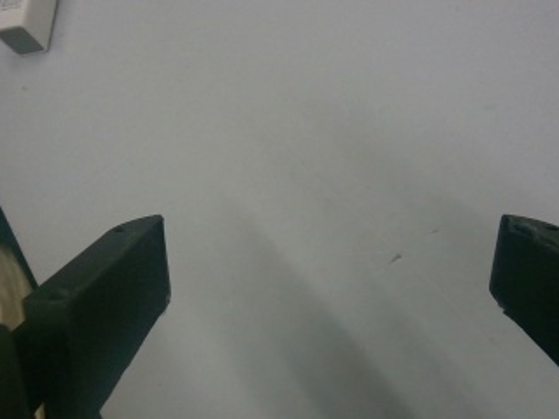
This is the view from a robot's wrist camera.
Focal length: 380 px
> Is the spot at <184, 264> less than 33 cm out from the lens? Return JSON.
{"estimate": true}
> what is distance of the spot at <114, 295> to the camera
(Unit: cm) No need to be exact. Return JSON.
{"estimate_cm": 8}
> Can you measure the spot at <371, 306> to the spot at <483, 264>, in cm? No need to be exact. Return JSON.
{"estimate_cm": 4}
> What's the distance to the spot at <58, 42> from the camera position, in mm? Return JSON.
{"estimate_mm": 231}
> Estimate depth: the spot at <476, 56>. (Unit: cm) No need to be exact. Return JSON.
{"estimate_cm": 17}
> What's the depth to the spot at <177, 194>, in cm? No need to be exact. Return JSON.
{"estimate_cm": 17}
